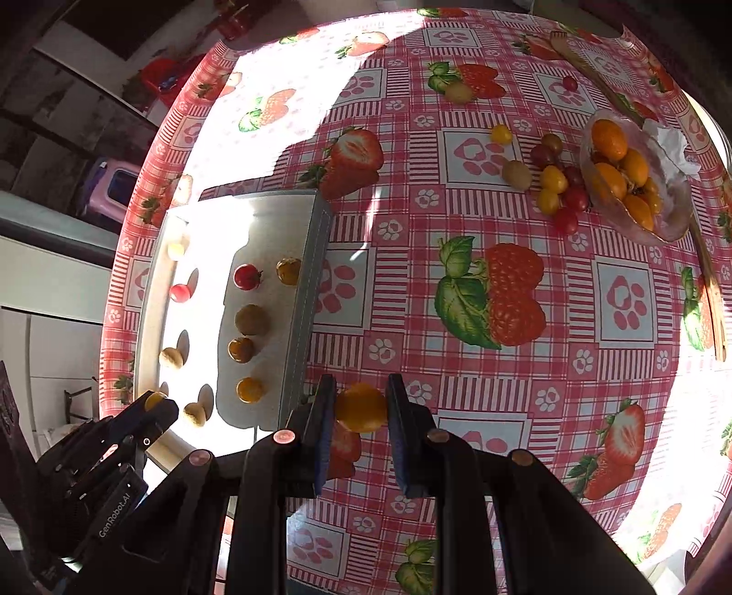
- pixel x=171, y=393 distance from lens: 25.9 cm
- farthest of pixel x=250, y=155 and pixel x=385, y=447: Pixel x=250, y=155
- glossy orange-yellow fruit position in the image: x=362, y=408
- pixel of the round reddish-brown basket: Can't see any round reddish-brown basket
